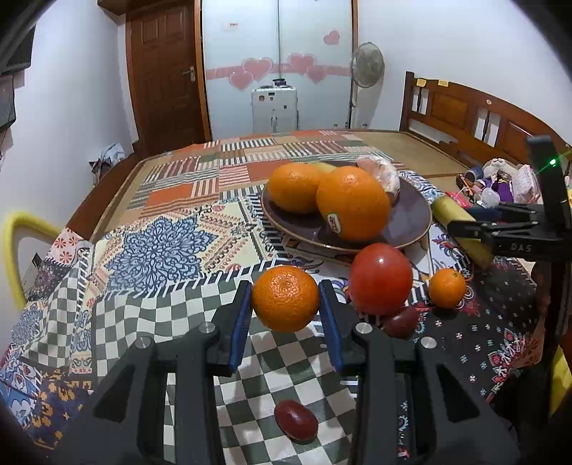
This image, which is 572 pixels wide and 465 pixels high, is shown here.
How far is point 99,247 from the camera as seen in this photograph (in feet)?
0.714

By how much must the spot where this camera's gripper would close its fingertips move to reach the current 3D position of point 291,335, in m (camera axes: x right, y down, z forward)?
(0.003, 0.037, 0.009)

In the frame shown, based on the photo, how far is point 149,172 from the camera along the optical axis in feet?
2.894

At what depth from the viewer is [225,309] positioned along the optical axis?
88 millimetres

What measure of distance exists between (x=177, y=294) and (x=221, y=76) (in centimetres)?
206.5

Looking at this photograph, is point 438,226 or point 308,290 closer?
point 308,290

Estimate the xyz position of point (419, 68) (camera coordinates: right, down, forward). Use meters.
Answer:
(0.984, -1.198, 1.059)

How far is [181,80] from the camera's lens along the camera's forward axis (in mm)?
1844

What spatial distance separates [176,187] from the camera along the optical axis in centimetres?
73.8

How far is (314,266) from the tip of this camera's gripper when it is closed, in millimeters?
65

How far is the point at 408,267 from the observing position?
13.0cm

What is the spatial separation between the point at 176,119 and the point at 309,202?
265.0cm

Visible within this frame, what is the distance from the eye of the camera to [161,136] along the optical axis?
2.177 meters

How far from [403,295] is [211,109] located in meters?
2.124

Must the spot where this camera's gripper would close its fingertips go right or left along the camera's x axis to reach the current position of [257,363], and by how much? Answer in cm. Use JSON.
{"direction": "left", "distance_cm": 1.8}

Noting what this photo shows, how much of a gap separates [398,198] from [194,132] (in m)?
2.641

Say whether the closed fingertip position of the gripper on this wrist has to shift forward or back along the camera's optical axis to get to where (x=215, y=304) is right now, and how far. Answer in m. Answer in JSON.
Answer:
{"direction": "forward", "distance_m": 0.030}

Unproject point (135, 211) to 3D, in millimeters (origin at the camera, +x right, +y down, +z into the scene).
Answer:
(-521, -66, 625)

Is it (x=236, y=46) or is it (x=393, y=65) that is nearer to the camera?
(x=393, y=65)

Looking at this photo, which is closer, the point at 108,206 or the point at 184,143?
the point at 108,206

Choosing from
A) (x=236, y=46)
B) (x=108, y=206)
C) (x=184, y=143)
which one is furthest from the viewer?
(x=184, y=143)

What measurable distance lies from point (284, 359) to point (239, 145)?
3.646 ft

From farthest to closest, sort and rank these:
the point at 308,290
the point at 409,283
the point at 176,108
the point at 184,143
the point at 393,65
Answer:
the point at 184,143, the point at 176,108, the point at 393,65, the point at 409,283, the point at 308,290

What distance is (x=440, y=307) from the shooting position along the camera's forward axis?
5.54 inches

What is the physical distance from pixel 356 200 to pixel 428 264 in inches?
4.15

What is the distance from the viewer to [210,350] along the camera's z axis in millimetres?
65

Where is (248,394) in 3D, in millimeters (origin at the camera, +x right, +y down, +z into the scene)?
(-23, 100, 105)
